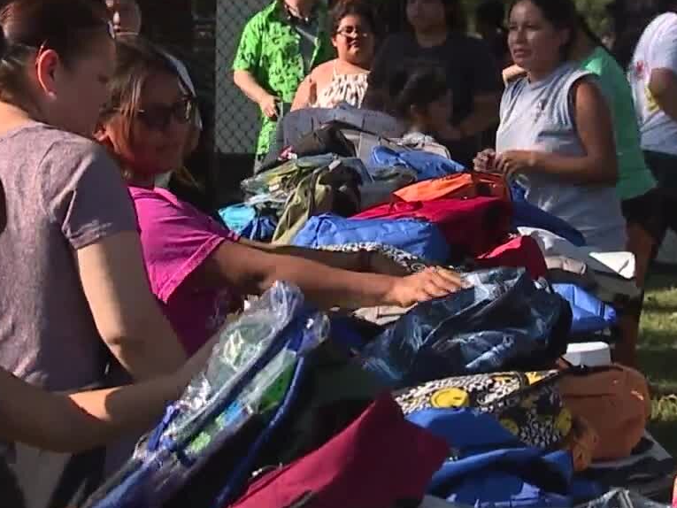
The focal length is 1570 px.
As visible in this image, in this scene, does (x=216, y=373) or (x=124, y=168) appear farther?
(x=124, y=168)

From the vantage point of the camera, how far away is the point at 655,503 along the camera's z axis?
8.43 ft

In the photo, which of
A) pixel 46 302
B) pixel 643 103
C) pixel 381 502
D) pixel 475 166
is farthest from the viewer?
pixel 643 103

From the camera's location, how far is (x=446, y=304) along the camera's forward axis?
3264 millimetres

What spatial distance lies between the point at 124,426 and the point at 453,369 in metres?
0.78

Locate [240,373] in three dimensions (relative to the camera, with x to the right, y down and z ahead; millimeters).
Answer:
(-160, 194, 2559)

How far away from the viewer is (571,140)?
5550 millimetres

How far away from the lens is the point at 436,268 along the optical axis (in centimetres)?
357

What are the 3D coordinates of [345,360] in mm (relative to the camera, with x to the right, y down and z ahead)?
(12, 187, 2753)

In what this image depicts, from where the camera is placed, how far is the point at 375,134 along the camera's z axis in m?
5.57

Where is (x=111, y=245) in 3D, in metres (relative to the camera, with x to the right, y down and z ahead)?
(-0.41, -0.02, 2.87)

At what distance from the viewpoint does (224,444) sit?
2542mm

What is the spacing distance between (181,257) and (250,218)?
156 cm

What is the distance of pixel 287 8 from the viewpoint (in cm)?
827

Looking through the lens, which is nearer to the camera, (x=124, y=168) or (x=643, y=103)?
(x=124, y=168)

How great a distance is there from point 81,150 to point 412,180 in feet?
6.93

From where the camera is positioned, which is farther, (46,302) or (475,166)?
(475,166)

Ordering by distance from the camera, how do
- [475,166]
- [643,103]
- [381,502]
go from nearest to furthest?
[381,502], [475,166], [643,103]

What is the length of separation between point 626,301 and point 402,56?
8.50ft

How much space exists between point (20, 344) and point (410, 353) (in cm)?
78

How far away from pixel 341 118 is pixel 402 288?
7.93 ft

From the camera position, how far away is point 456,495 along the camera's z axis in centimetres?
285

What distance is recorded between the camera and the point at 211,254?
3.26 meters
